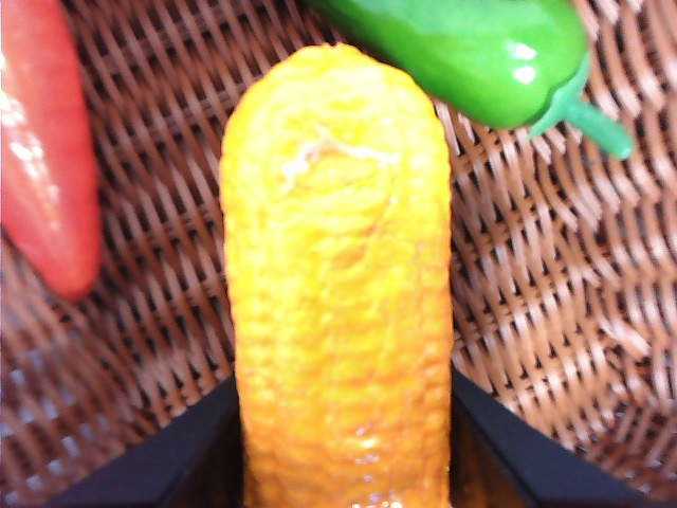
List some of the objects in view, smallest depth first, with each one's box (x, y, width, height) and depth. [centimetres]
1. green toy pepper: [307, 0, 326, 159]; 10.4 cm
2. red toy pepper: [0, 0, 102, 300]; 11.1 cm
3. brown wicker basket: [0, 0, 677, 505]; 14.1 cm

